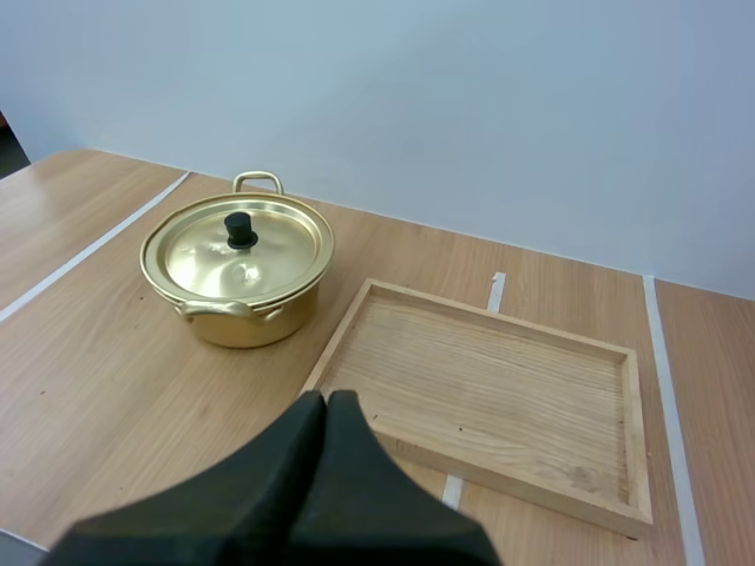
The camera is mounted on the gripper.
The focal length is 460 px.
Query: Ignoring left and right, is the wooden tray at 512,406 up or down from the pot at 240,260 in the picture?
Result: down
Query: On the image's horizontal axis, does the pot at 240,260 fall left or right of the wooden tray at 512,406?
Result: left
